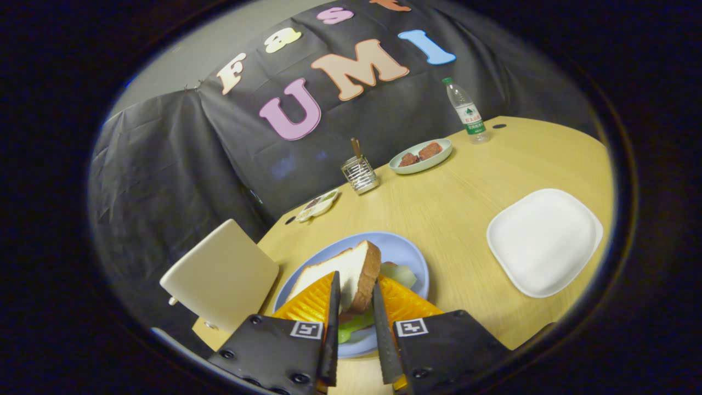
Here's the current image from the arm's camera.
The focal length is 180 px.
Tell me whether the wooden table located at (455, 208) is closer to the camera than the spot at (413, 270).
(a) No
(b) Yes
a
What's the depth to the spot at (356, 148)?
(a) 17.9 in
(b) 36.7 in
a
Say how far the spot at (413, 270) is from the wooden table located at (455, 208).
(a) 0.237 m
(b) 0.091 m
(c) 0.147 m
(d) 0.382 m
c
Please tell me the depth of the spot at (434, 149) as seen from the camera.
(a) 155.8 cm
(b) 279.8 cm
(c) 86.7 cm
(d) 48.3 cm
d
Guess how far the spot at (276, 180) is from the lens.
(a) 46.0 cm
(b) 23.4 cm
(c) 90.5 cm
c
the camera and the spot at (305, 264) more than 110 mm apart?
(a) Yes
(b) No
a
